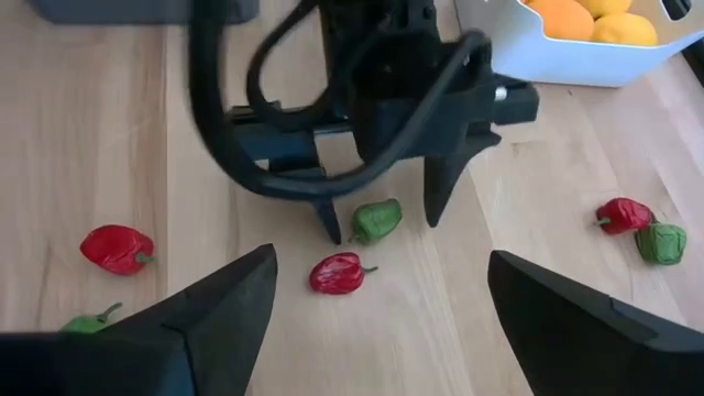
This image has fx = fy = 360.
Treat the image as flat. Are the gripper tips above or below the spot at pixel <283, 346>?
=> above
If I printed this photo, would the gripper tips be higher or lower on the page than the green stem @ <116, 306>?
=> higher
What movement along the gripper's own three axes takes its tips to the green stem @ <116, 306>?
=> left: 0.157 metres, down: 0.082 metres, forward: 0.086 metres
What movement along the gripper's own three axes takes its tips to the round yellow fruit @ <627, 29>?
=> right: 0.235 metres, up: 0.088 metres, forward: 0.255 metres
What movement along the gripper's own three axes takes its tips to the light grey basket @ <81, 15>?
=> left: 0.225 metres, up: 0.094 metres, forward: 0.217 metres
